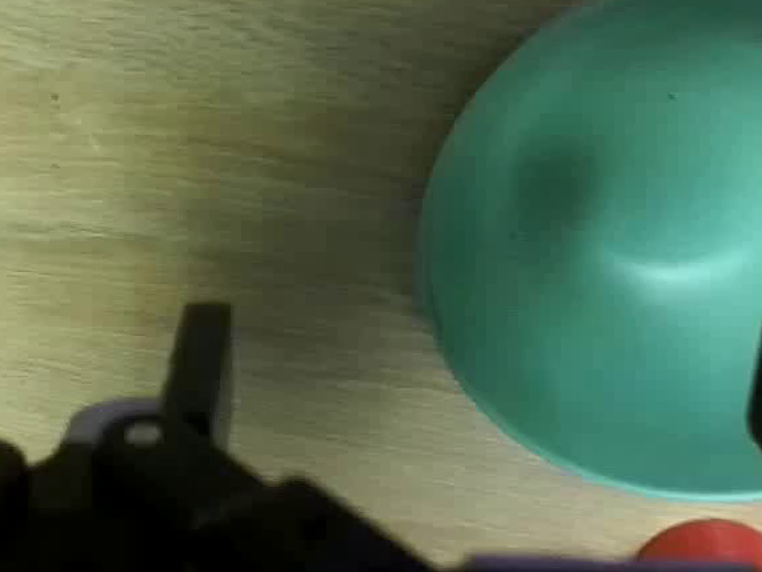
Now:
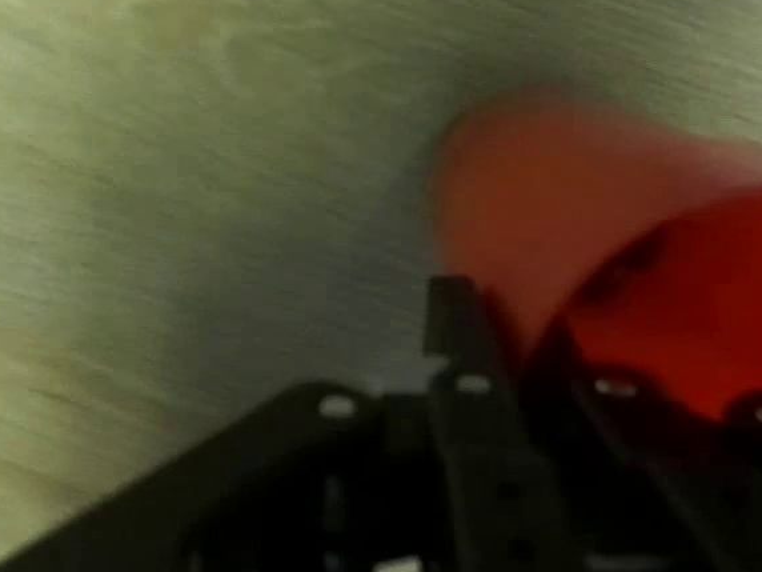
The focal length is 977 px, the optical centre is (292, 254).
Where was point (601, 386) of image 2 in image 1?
on the gripper
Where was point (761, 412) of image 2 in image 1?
on the gripper
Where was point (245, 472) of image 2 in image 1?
on the gripper
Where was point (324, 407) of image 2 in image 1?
on the gripper
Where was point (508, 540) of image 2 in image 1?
on the gripper
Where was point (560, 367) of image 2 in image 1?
on the gripper
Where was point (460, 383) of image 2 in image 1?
on the gripper
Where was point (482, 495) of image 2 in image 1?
on the gripper
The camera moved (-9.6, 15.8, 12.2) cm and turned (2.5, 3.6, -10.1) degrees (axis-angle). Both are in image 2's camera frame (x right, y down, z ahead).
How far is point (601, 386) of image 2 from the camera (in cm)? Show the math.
Same point in image 1: it moves with the camera, so can't triangulate
Depth by eye ≈ 12.9 cm
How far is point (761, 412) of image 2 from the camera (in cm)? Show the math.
Same point in image 1: it moves with the camera, so can't triangulate
Depth by eye ≈ 12.1 cm
